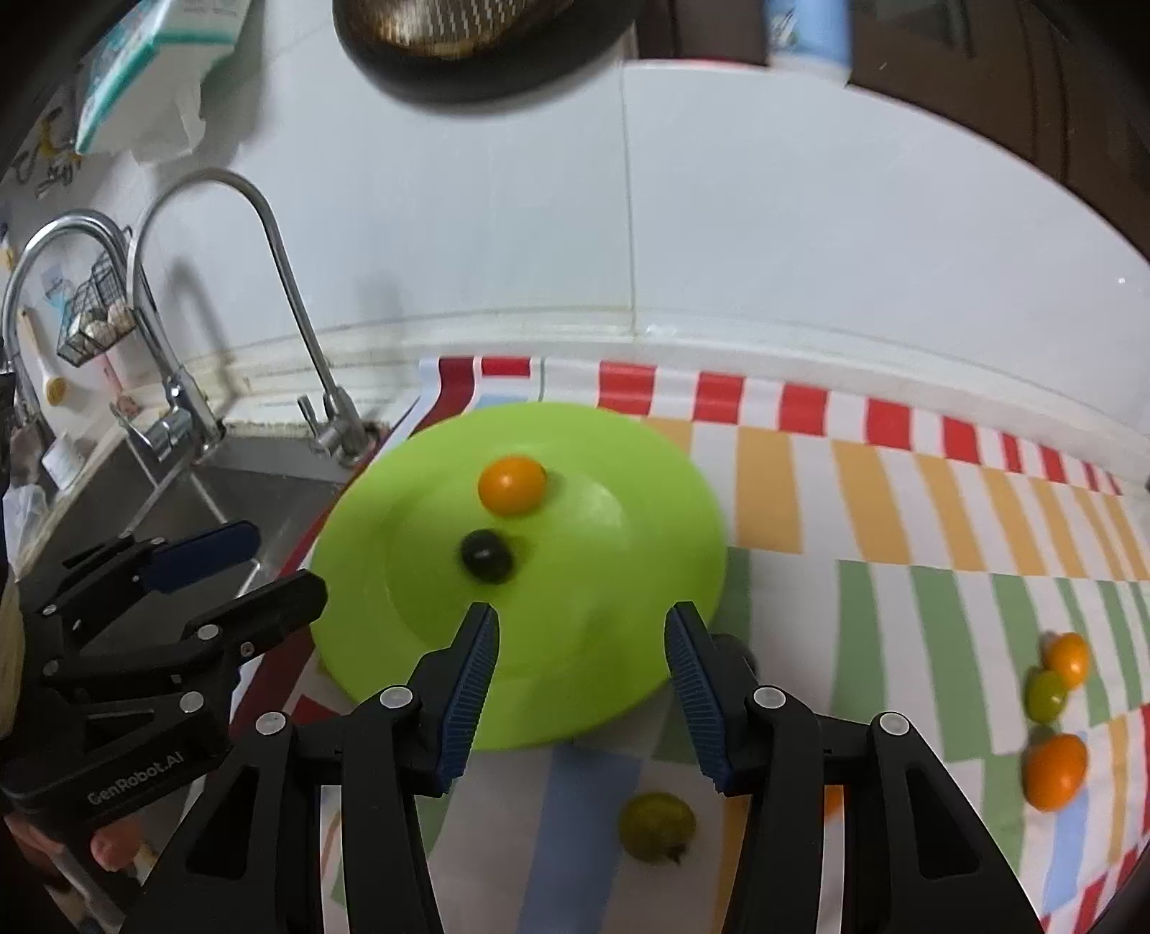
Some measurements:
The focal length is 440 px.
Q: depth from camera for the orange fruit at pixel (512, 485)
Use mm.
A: Depth: 235 millimetres.
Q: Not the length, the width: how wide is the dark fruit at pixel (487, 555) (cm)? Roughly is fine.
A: The dark fruit at pixel (487, 555): about 3 centimetres.
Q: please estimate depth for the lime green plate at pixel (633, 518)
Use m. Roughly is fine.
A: It's about 0.23 metres away.
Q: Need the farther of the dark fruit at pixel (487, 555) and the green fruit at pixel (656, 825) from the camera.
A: The more distant is the dark fruit.
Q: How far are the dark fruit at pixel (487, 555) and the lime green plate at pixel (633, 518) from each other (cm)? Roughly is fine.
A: 8 centimetres
